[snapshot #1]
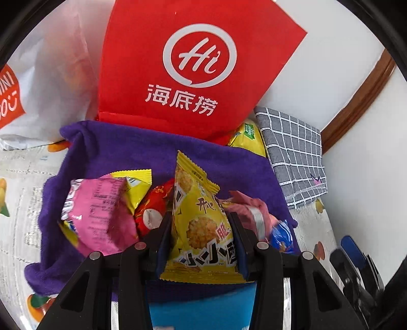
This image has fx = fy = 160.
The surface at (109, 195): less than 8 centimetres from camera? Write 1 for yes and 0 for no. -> 0
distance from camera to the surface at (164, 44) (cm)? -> I'd say 11.7 centimetres.
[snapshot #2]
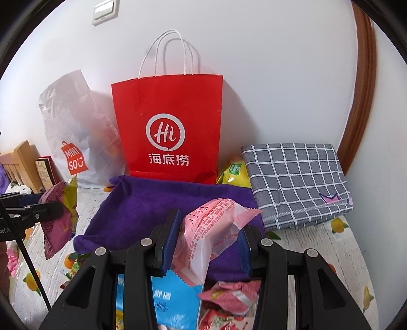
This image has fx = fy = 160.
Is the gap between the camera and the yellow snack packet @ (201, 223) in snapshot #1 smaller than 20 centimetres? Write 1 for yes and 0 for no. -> 1
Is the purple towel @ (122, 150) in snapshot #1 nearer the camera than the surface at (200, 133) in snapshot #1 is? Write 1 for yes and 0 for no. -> 1
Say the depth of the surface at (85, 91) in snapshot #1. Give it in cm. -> 15.3 centimetres from the camera.
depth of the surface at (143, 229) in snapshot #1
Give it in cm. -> Maybe 12.6 centimetres.
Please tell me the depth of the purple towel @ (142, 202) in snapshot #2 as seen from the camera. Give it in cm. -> Depth: 34.4 centimetres.
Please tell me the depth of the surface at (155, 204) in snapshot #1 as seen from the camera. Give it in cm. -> Looks like 13.8 centimetres.
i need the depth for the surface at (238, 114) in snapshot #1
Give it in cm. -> The camera is 21.9 centimetres from the surface at (238, 114) in snapshot #1.
